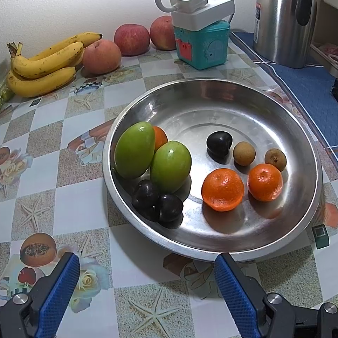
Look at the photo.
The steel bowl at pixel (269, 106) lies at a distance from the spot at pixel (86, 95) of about 11.1 inches.
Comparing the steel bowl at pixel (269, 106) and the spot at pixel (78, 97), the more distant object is the spot at pixel (78, 97).
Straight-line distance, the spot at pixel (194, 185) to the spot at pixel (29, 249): 7.8 inches.
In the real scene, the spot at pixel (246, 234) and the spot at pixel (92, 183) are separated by 6.9 inches, point to point.
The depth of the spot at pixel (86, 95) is 13.1 inches.
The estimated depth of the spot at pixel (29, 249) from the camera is 7.6 inches.
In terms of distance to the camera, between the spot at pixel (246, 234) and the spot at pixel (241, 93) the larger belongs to the spot at pixel (241, 93).
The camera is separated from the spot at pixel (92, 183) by 9.2 inches.
